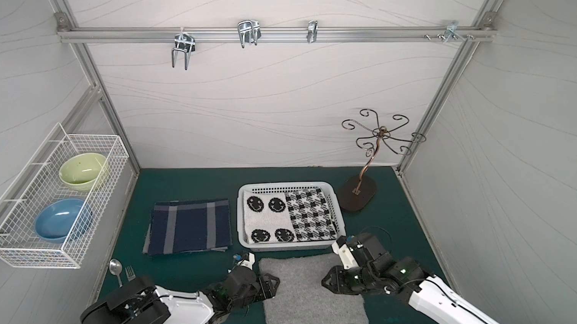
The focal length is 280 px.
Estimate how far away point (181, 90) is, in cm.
97.9
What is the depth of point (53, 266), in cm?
60.2
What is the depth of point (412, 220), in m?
1.08
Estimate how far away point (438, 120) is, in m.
1.03
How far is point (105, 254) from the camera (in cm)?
102.1
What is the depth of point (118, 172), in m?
0.77
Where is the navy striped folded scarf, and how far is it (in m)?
(174, 226), 1.013 m
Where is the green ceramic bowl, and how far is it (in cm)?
(80, 172), 74.6 cm
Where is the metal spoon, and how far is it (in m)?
(115, 266), 0.919 m
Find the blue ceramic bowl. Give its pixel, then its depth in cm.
(59, 220), 66.9 cm
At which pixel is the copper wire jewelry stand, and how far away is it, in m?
(356, 193), 1.124 m
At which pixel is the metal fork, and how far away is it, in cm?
(130, 273), 91.9 cm
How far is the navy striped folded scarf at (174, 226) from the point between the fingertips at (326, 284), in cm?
56.2
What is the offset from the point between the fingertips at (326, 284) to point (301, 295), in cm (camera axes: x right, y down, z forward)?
-5.9, 5.2, 6.0
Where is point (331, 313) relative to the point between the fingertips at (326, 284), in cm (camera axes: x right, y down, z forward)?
2.3, 9.3, 3.0
